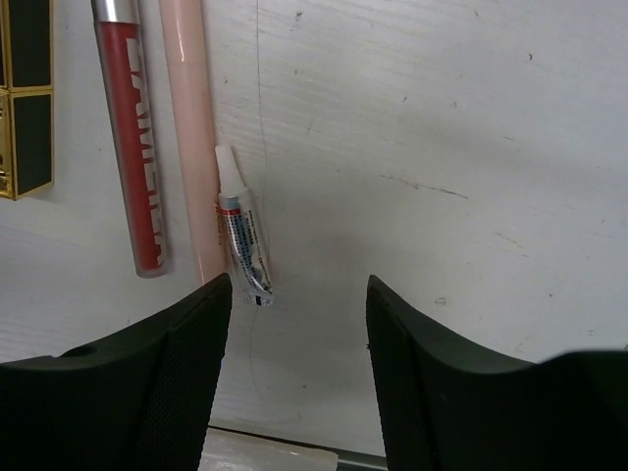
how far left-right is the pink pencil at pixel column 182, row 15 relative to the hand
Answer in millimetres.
left by 38 millimetres
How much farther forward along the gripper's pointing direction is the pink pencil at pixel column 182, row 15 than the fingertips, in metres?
0.058 metres
